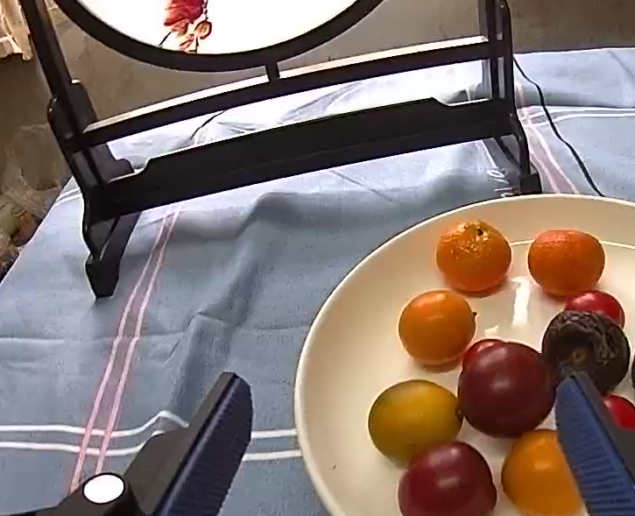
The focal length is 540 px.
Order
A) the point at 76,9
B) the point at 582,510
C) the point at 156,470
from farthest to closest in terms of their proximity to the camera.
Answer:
the point at 76,9, the point at 582,510, the point at 156,470

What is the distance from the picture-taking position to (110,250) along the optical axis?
424mm

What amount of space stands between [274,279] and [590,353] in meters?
0.216

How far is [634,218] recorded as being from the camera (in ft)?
0.940

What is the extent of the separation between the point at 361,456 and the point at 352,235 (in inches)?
7.62

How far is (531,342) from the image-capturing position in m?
0.268

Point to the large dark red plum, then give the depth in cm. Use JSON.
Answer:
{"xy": [504, 390], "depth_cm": 19.9}

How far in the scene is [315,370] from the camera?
25.8 cm

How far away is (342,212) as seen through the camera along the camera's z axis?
0.416 meters

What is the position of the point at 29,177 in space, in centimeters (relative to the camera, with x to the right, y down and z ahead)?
(-70.3, -18.6, 115.9)

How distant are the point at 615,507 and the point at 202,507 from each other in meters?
0.071

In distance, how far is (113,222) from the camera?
44.2 centimetres

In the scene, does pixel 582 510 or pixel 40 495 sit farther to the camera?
pixel 40 495

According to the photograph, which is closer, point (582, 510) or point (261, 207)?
point (582, 510)

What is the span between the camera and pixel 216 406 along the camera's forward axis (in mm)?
105

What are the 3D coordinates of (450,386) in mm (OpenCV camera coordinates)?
(65, 65, 259)

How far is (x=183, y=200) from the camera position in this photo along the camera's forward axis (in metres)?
0.441

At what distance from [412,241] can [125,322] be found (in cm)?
20.8
